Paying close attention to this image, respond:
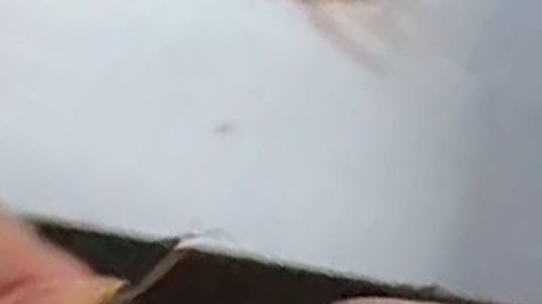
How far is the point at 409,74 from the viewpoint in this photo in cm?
32.8

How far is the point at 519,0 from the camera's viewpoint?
1.096ft

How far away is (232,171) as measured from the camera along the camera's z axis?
0.32 m

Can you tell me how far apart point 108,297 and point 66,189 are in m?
0.12

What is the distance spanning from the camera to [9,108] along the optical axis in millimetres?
319

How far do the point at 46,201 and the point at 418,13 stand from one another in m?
0.11

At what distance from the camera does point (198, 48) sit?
1.066 feet

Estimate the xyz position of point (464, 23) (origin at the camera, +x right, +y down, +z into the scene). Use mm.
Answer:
(51, -34, 332)

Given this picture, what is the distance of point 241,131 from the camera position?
32.0cm

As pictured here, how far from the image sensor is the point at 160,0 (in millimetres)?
328

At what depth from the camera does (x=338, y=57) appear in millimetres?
327

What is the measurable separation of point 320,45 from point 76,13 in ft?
0.22

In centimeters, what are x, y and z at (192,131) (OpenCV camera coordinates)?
(-2.1, -0.6, 32.1)

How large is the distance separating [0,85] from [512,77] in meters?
0.14

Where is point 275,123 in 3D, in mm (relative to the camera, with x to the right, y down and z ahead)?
(1, -8, 321)

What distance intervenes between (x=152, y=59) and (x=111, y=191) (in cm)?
3.7

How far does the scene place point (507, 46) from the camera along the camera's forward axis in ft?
1.08

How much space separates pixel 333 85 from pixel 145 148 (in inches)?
2.09
